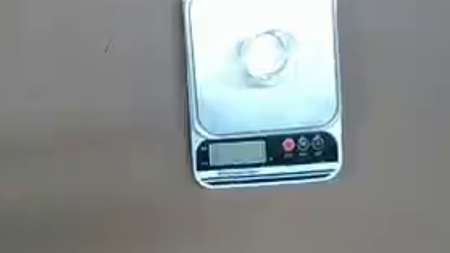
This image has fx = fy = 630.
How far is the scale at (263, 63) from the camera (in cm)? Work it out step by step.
Physical size: about 14.4 cm
Opposite edges: (187, 84), (338, 76)
Size in the image = sqrt((338 - 187)^2 + (84 - 76)^2) = 151 px
Distance = focal length * physical size / size in the image = 630 * 14.4 / 151 = 60.1 cm
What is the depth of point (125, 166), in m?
0.630
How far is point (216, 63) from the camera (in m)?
0.589
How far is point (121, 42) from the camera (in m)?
0.615
